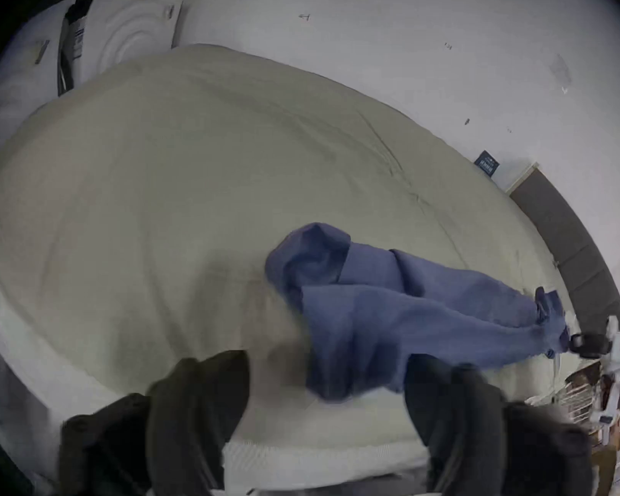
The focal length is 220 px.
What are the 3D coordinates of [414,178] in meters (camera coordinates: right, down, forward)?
(0.187, -0.131, 0.354)

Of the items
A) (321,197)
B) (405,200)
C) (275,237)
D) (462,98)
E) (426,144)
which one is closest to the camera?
(275,237)

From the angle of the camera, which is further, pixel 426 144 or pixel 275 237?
pixel 426 144

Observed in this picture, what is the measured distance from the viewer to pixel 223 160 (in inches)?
8.36

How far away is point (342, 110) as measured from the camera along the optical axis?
0.455 meters

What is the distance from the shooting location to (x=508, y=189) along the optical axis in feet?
3.355

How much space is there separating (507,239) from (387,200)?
1.531 feet

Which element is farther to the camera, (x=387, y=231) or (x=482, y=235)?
(x=482, y=235)

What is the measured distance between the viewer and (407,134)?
57.6 centimetres

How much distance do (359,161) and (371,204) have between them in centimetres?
9.4

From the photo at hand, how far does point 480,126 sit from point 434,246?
1.194 m

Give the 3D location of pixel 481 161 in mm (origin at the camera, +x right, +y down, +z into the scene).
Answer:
(1036, -558, 994)

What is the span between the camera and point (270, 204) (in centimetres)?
19.8

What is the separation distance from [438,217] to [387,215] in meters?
0.124

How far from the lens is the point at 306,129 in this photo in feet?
1.022

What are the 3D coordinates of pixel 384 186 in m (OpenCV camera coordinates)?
(0.105, -0.088, 0.289)

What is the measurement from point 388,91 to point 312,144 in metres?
0.913

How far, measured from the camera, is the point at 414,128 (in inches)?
28.98

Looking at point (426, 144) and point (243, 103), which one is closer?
point (243, 103)

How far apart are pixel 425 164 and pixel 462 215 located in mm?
160

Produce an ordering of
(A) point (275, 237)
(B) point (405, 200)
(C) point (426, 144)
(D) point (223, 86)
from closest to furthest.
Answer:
(A) point (275, 237) < (B) point (405, 200) < (D) point (223, 86) < (C) point (426, 144)

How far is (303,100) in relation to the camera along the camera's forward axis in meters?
0.412

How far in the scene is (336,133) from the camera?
0.341 m
